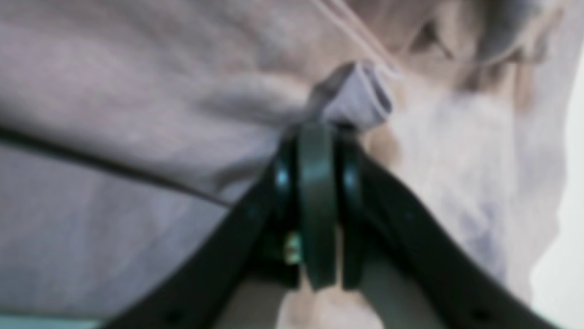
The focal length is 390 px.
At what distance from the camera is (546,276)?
0.442ft

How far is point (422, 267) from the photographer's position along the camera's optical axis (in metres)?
0.066

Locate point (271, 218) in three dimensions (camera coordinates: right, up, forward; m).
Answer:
(-0.004, -0.012, 0.086)

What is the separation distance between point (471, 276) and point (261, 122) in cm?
7.1

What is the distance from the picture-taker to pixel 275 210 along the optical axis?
0.290ft

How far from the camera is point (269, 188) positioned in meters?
0.094

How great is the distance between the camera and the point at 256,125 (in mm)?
113

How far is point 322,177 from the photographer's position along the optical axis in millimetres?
88

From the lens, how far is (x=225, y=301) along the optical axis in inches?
2.48

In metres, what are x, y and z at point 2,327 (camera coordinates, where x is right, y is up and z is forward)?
(-0.077, -0.044, 0.109)

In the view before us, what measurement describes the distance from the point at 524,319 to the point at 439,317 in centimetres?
1.3

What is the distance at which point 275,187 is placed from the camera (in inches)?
3.65

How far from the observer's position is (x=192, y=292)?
65 mm

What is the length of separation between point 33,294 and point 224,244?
0.065m

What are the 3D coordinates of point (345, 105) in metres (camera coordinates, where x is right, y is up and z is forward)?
(0.016, 0.017, 0.111)
